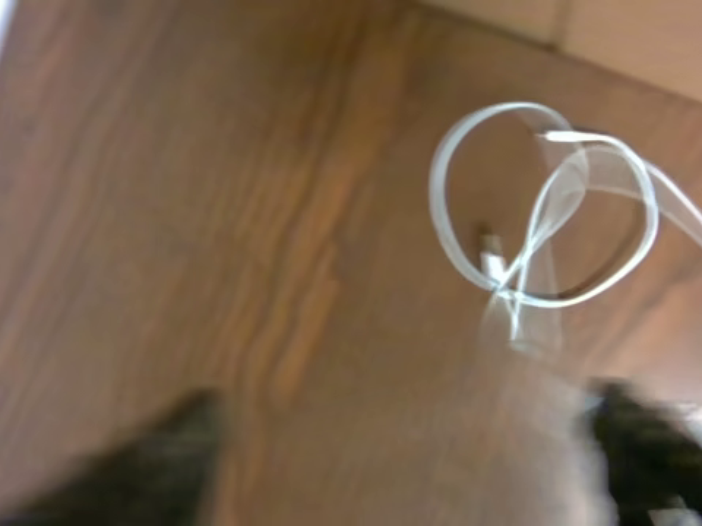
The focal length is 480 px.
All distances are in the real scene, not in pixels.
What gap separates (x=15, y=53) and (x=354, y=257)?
333 millimetres

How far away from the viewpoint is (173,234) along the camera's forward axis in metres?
0.355

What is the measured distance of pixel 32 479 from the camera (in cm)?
40.6

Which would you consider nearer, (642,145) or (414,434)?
(642,145)

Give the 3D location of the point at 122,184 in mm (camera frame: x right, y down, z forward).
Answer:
(-170, -59, 370)

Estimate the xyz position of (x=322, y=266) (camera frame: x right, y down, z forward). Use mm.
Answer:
(-18, 2, 314)

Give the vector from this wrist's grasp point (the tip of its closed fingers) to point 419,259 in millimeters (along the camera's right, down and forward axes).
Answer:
(34, -37, 197)

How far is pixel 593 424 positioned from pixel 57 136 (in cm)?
42.9

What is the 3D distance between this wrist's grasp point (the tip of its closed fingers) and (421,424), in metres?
0.212

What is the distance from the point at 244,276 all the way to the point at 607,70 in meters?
0.259

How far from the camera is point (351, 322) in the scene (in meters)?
0.308

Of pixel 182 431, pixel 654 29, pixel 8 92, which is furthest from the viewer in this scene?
pixel 8 92

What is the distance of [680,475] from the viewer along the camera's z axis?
0.060m

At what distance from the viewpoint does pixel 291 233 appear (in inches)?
12.66

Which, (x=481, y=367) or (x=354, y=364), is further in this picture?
(x=354, y=364)

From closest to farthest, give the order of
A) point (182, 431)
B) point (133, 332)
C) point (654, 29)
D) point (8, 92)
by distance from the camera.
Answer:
point (182, 431) → point (654, 29) → point (133, 332) → point (8, 92)

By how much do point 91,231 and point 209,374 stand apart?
147 millimetres

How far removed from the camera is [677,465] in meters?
0.060

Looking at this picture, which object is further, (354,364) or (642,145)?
(354,364)

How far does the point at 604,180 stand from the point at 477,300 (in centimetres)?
9.9

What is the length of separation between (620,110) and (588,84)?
23 mm

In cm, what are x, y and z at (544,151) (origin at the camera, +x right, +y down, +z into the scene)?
(11.2, -6.5, 26.4)

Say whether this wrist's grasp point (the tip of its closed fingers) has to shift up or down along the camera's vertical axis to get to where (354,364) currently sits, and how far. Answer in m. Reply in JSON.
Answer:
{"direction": "down", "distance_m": 0.031}

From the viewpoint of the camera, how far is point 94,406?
383mm

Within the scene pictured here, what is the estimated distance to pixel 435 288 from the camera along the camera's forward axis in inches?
11.36

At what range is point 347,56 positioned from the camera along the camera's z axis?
30.6cm

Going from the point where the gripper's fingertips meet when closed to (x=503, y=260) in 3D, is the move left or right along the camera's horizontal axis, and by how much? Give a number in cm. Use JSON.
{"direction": "right", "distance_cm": 8.2}
